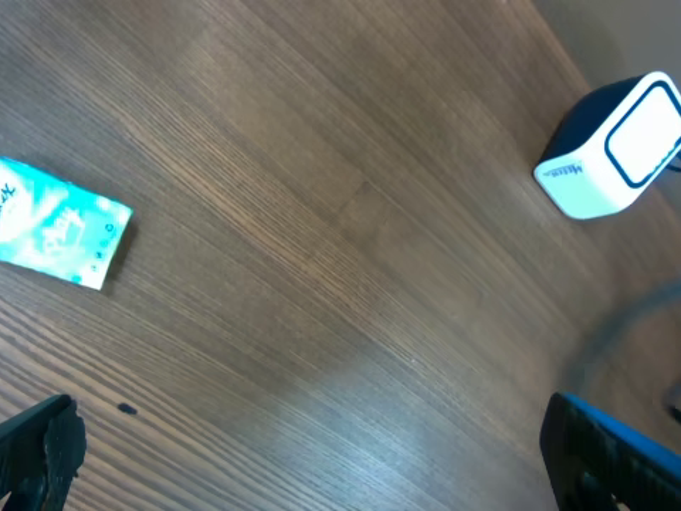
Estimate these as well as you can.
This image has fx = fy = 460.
Let me know the depth of pixel <427, 152>. Reply in plain English.
I'd estimate 16.3 inches.
Where along the depth axis is pixel <0, 403>, counting from the camera? Reply in plain English.
10.1 inches from the camera.
Which is at a greater distance from the camera, pixel <339, 273> or pixel <586, 146>? Reply in plain English.
Pixel <586, 146>.
For the log: distance between pixel <220, 173> and pixel <258, 215>? Reply in plain English.
I'd say 1.6 inches.
Tell me the distance from the camera to pixel <258, 215>. Reply in plain English.
The depth is 13.2 inches.
Distance of pixel <427, 152> relative to pixel <226, 402>? Reply in plain English.
10.6 inches
How far does the camera sit from pixel <220, 173>? Reply in plain English.
Looks like 12.7 inches.
